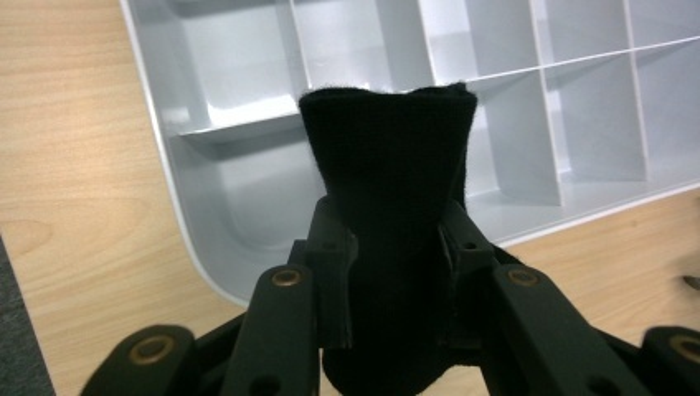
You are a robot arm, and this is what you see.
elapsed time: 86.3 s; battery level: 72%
What is the direct line distance between the tray at 198,205 and the sock at 388,165?
Answer: They're about 10.4 cm apart.
How far into the scene is the sock at 388,165, counting from the camera?
Answer: 8.1 cm.
Please report the distance between the lens and the tray at 198,205.
Answer: I'd say 15.4 cm.
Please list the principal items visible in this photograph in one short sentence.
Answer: The photograph shows a black gripper, a black sock-like fabric item, a pale grey compartmented tray and a light wooden surface.
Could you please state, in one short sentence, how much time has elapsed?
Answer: The elapsed time is 86.3 seconds.
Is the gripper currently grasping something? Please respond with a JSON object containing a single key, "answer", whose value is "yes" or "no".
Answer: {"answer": "yes"}
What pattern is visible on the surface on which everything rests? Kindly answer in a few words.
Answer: A light wood grain
